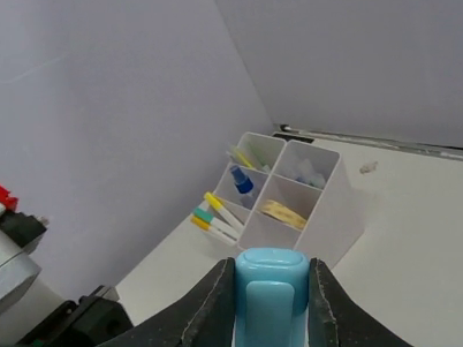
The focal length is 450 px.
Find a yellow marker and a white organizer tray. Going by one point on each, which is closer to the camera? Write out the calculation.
Yellow marker: at (236, 224), depth ≈ 64.8 cm
White organizer tray: at (331, 209), depth ≈ 56.1 cm
Comparison: 56.1 < 64.8
Answer: white organizer tray
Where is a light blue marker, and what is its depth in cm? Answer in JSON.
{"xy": [272, 276], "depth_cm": 13.3}
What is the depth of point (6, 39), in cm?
60.2
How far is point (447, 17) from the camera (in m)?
0.568
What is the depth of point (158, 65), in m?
0.761
